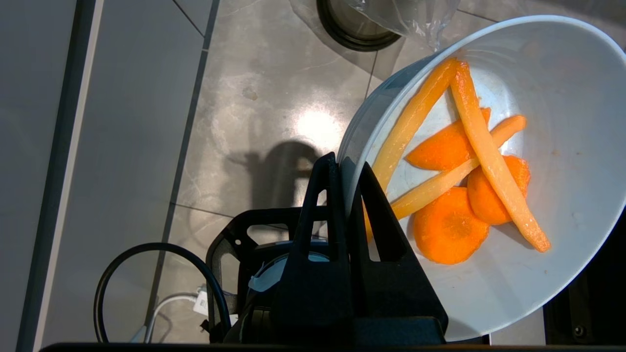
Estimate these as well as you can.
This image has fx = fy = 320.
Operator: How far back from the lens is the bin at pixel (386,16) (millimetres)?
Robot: 498mm
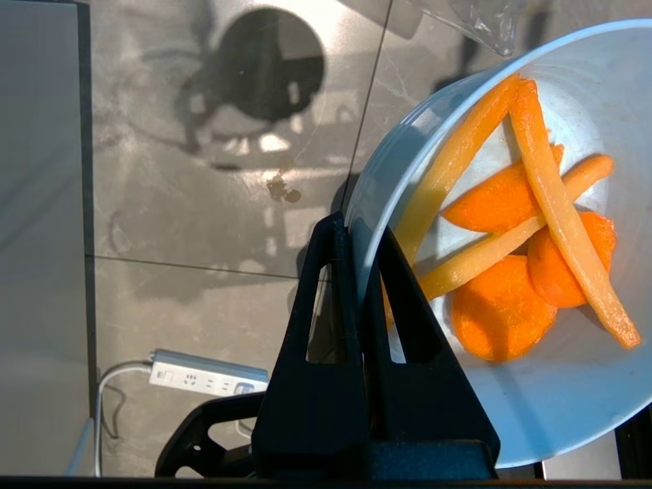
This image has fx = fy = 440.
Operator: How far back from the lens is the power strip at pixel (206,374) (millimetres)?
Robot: 792mm
